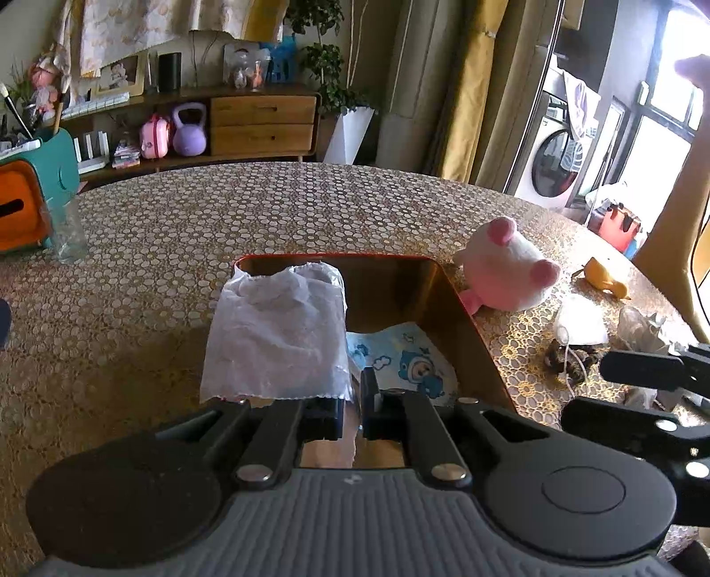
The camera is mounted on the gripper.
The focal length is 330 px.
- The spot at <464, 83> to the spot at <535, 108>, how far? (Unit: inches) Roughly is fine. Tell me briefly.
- The spot at <535, 108> lies at a distance from the spot at <464, 83> of about 16 in.
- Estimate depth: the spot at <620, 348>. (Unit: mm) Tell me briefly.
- The spot at <620, 348> lies at roughly 337 mm from the camera.
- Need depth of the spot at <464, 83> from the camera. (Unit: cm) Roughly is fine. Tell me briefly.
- The z-distance from the camera to the spot at <464, 83> is 125 cm.
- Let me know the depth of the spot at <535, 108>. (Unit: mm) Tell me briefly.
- The camera is separated from the spot at <535, 108> by 1298 mm.
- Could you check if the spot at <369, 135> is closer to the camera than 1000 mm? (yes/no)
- No.
